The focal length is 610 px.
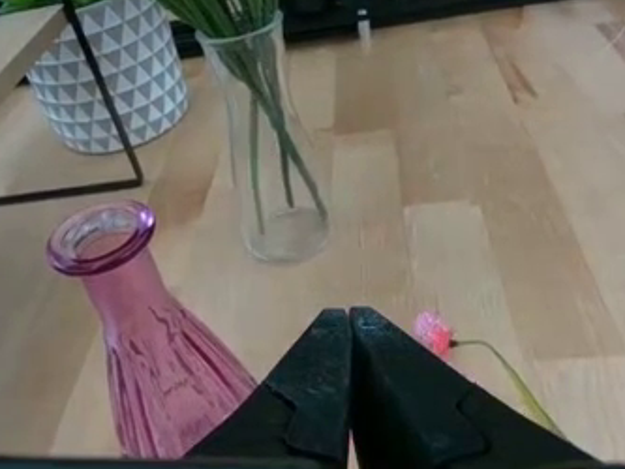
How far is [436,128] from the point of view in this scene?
0.478 metres

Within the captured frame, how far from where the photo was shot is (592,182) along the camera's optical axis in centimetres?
40.1

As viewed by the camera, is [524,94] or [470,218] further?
[524,94]

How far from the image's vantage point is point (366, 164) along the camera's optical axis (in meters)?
0.457

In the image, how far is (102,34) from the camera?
1.529 feet

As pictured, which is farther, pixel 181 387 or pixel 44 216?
pixel 44 216

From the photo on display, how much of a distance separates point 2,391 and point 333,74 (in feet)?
1.304

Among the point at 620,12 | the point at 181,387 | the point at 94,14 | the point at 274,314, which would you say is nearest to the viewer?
the point at 181,387

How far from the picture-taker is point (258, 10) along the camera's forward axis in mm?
291

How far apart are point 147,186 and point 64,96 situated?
10.9cm

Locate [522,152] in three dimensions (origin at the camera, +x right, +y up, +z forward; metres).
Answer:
(0.147, 0.057, 0.436)

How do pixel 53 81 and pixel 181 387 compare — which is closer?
pixel 181 387

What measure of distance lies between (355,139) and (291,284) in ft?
0.533

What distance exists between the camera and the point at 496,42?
1.895ft

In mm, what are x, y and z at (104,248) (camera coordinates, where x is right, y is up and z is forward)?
(-64, -4, 183)

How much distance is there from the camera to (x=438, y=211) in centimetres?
40.3

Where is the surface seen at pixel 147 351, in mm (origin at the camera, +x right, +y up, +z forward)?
(-58, -41, 209)

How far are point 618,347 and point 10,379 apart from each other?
1.079 feet

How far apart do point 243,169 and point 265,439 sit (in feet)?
0.969

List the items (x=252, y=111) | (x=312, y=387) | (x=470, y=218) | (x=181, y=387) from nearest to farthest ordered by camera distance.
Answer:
(x=312, y=387), (x=181, y=387), (x=252, y=111), (x=470, y=218)

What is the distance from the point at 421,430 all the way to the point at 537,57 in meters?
0.543

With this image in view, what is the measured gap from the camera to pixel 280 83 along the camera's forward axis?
0.317 m

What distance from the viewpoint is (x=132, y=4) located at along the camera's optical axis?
0.475m
